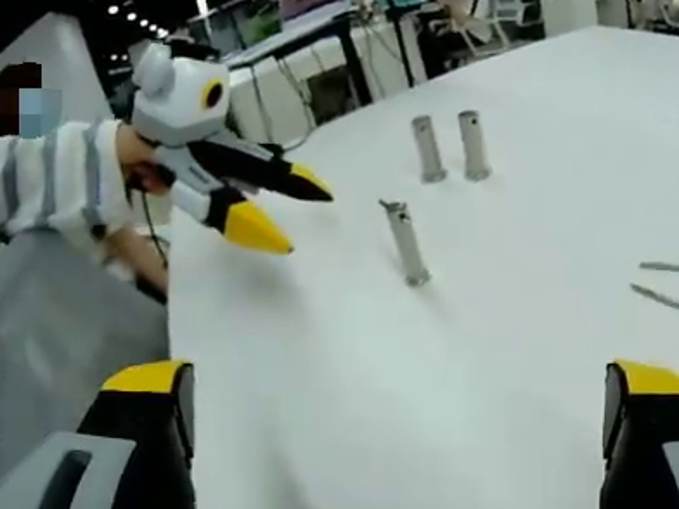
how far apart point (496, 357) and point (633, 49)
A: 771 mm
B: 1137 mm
A: 771 mm
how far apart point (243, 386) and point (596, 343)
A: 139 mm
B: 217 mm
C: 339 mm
B: 217 mm
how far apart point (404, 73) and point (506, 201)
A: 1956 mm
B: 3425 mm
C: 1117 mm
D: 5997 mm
A: 1956 mm
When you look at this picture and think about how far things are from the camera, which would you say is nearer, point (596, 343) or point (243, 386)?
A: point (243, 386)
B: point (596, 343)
B: point (596, 343)
